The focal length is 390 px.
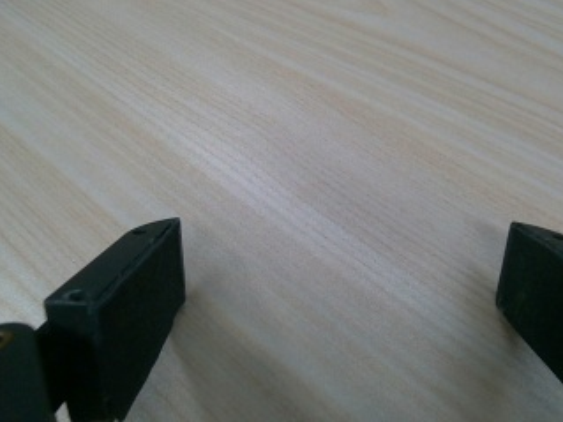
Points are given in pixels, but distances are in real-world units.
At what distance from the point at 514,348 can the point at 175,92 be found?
13.2 cm

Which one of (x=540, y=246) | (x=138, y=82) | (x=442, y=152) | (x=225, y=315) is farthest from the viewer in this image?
(x=138, y=82)

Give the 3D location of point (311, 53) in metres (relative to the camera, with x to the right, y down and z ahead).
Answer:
(0.012, -0.060, 0.146)

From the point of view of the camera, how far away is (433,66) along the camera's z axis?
0.141m

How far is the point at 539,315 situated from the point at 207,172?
9.5 centimetres

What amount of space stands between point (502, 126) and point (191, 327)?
4.63 inches

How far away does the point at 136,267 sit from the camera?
0.065 metres

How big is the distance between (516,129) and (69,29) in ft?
0.573

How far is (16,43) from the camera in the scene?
15.6 centimetres

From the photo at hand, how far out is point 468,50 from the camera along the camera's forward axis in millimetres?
144

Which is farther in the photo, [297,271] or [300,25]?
[300,25]

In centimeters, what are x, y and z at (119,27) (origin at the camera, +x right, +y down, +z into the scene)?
(-6.5, -7.4, 15.8)

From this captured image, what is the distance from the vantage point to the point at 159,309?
0.247ft

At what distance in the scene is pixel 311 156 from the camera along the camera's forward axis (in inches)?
4.87

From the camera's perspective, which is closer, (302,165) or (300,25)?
(302,165)

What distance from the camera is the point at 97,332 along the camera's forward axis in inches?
2.17

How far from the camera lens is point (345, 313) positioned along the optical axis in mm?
100

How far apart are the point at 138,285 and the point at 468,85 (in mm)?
129

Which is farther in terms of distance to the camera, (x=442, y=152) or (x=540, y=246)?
(x=442, y=152)

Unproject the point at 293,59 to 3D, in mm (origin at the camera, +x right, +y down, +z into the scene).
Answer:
(5, -58, 145)

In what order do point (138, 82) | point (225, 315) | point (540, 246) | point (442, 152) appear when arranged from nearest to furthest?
point (540, 246)
point (225, 315)
point (442, 152)
point (138, 82)

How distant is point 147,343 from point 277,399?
0.123 feet

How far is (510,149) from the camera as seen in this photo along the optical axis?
12.2cm
